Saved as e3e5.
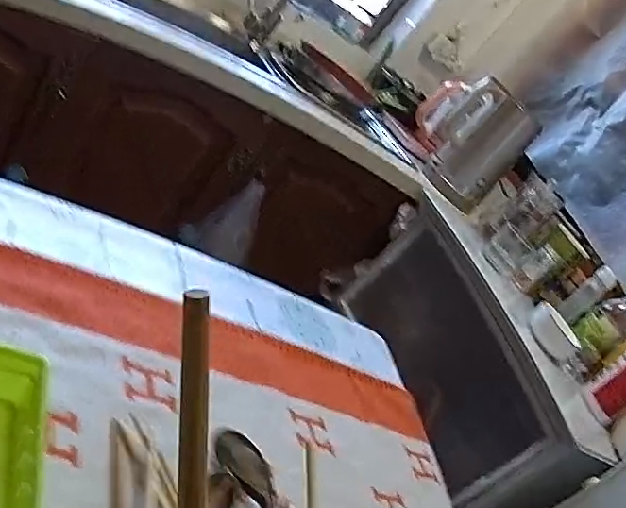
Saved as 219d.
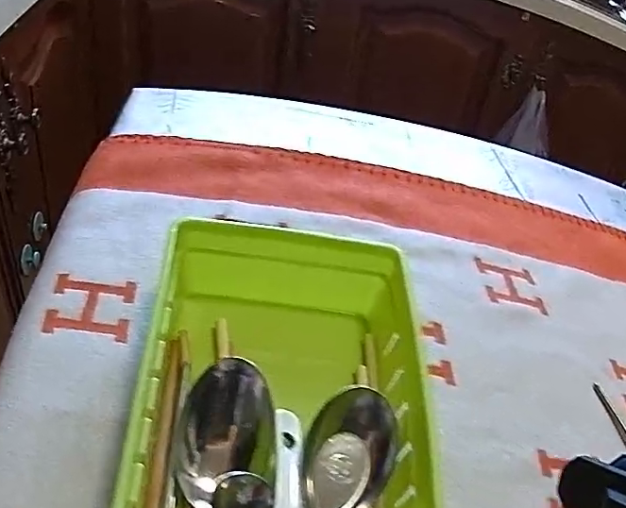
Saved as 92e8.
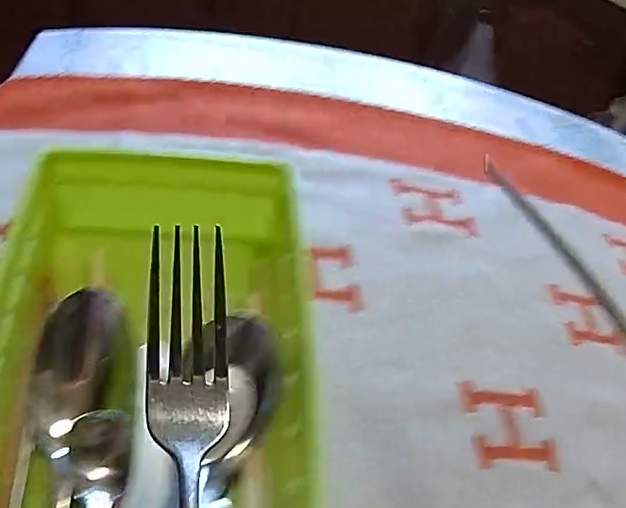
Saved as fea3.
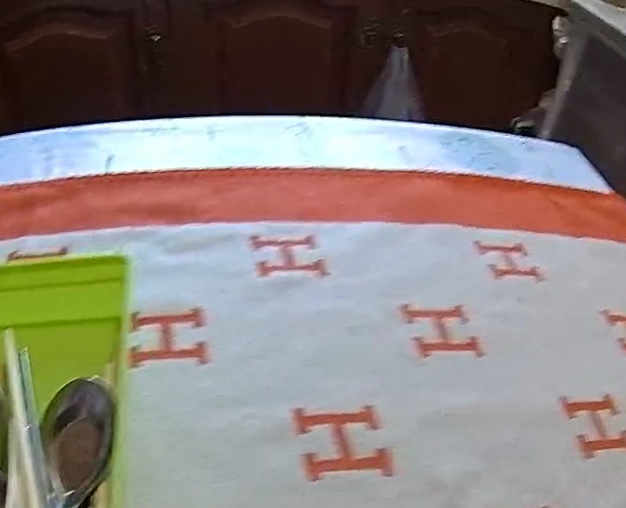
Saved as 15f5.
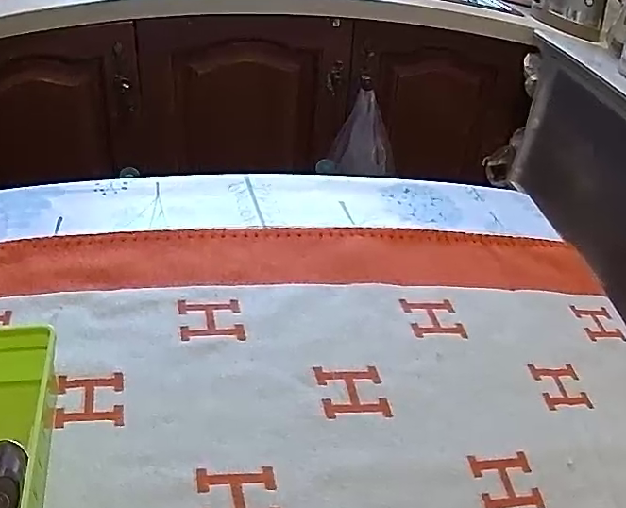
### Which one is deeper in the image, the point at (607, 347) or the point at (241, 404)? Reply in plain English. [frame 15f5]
The point at (607, 347), I'd say.

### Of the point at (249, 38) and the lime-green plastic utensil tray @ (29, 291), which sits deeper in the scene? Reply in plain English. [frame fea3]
The more distant is the point at (249, 38).

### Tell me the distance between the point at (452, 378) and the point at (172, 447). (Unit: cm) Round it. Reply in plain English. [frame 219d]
They're about 16 centimetres apart.

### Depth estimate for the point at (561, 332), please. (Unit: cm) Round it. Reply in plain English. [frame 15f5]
Around 47 centimetres.

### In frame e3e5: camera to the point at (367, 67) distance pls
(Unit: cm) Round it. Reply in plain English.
It's 168 centimetres away.

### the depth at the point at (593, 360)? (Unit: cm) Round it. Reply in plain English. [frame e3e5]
It's 102 centimetres away.

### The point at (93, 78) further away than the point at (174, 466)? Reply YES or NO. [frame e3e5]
YES

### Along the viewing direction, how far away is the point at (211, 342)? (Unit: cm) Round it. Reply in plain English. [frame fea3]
The point at (211, 342) sits about 34 centimetres away.

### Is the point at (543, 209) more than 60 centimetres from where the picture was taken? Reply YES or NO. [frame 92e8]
NO

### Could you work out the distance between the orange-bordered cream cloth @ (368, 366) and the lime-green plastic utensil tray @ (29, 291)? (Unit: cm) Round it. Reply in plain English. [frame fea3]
Roughly 21 centimetres.

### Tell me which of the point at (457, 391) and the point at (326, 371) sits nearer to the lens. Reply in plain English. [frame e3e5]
Going with the point at (326, 371).

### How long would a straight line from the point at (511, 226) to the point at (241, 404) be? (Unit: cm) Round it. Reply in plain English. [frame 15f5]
They're about 38 centimetres apart.

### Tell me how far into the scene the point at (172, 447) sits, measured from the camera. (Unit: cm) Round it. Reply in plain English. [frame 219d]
Around 23 centimetres.

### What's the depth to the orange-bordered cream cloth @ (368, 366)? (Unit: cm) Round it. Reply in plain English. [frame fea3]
It's 34 centimetres away.

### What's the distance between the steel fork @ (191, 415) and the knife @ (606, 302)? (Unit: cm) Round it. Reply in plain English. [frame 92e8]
About 31 centimetres, straight-line.

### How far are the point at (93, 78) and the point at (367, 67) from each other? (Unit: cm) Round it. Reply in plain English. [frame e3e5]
It's about 97 centimetres.

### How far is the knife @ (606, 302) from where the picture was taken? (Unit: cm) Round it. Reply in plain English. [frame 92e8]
That's 35 centimetres.

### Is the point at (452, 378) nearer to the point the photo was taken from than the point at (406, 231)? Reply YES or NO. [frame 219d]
YES

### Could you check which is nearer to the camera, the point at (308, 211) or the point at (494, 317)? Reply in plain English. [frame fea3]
The point at (494, 317) is closer to the camera.

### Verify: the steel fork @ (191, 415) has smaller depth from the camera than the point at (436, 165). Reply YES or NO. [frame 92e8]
YES

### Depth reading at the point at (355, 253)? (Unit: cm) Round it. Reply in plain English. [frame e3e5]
It's roughly 134 centimetres from the lens.

